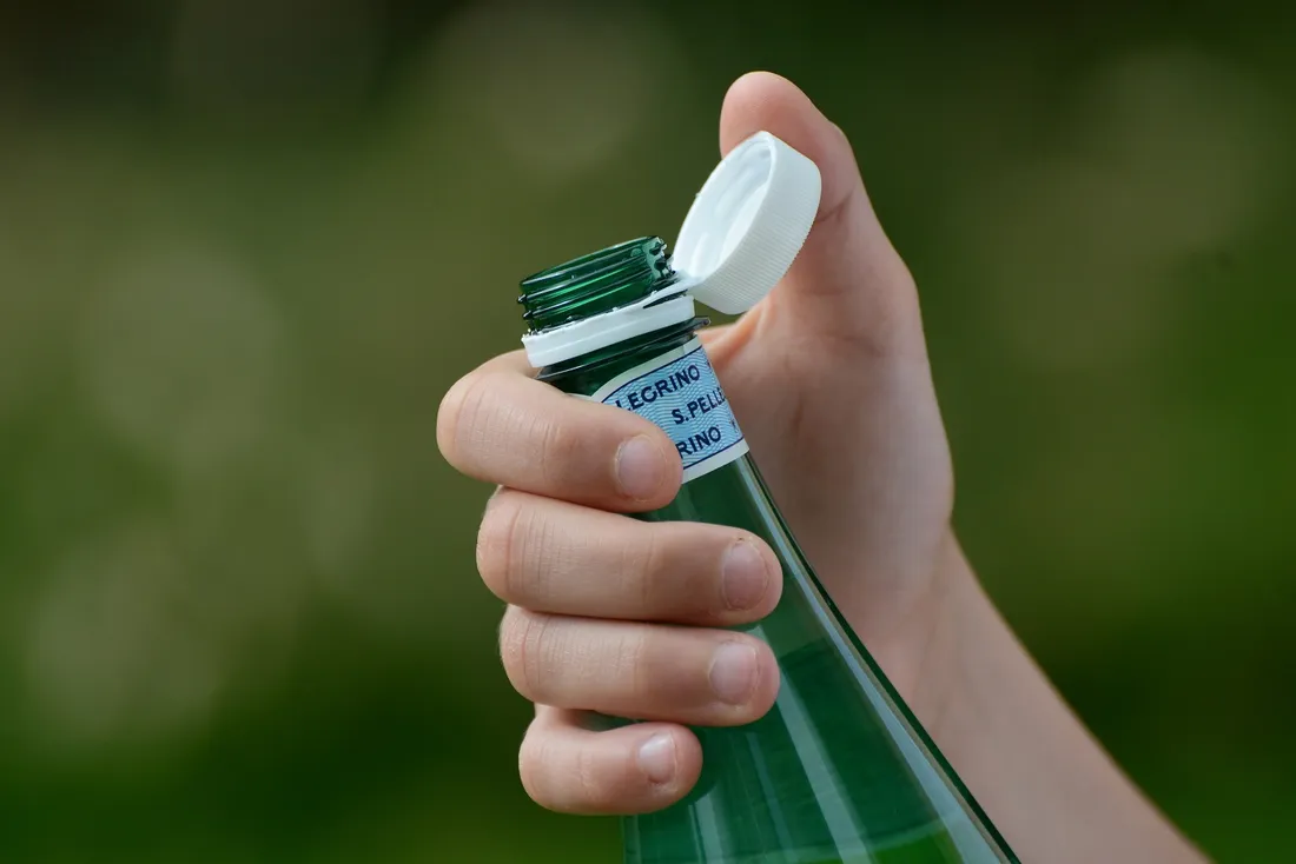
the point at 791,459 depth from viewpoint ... 0.39 m.
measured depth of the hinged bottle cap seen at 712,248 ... 0.29 m.
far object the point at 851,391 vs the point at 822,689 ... The point at 851,391.
